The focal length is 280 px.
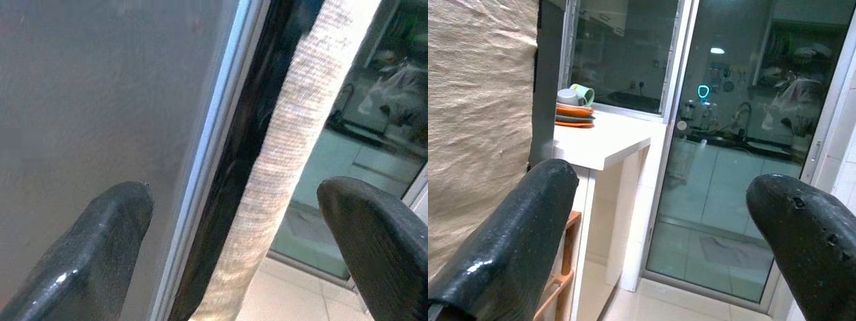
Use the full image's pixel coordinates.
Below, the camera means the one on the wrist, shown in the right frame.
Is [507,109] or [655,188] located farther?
[655,188]

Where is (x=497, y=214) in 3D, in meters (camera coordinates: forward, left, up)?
(0.064, 0.034, -0.013)

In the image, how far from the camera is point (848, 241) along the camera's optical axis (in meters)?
0.06

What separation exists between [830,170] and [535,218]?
1.12 m

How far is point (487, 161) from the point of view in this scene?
14.46 inches

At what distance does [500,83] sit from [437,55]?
8.8 cm

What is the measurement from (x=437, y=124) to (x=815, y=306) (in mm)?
351

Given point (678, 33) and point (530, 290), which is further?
point (678, 33)

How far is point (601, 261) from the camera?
0.89 m

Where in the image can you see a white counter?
(597, 141)

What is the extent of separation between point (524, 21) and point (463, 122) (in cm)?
17.0

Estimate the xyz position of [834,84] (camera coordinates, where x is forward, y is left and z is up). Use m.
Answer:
(0.942, -0.662, 0.262)

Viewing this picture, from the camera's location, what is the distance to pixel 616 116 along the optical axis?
1.17 metres

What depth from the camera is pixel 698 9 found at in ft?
3.53

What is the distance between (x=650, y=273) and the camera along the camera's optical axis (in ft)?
4.44

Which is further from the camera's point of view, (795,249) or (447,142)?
(447,142)

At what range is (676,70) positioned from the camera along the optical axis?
1.06 metres

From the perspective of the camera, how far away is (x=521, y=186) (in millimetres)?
75
